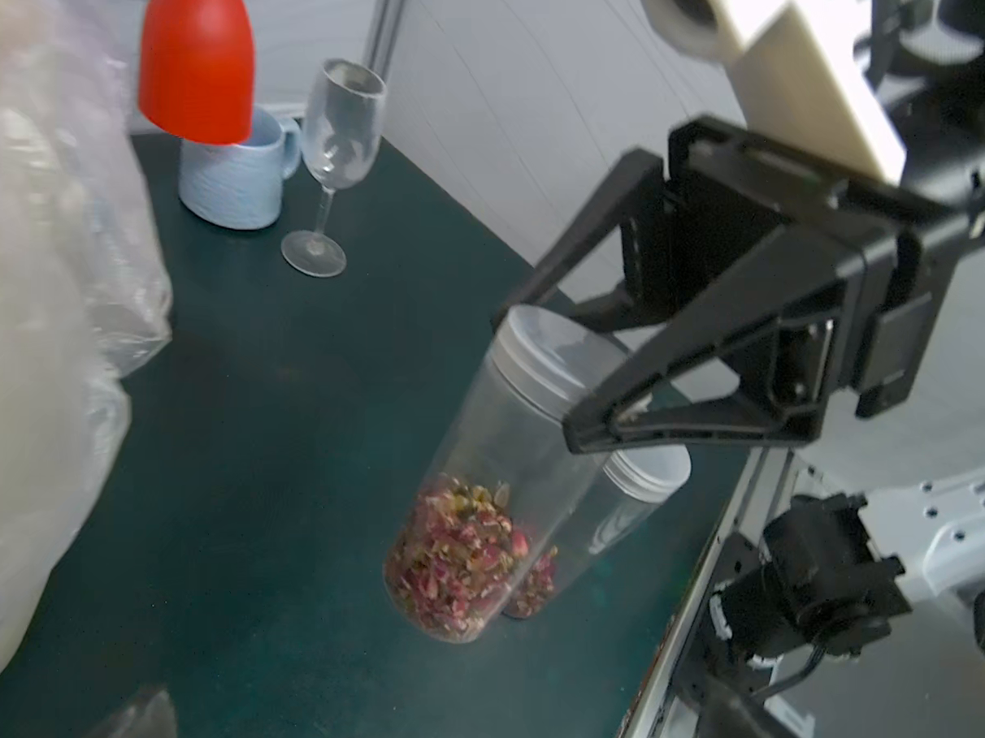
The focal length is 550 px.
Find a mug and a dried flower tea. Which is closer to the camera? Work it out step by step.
Mug: pixel (232, 185), depth ≈ 52.9 cm
Dried flower tea: pixel (459, 549), depth ≈ 20.5 cm
Compare the depths: 20.5 < 52.9
Closer: dried flower tea
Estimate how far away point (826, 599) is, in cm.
38.4
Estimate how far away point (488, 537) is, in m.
0.199
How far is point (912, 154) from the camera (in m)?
0.168
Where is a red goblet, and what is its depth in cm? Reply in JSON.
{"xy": [195, 49], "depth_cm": 36.9}
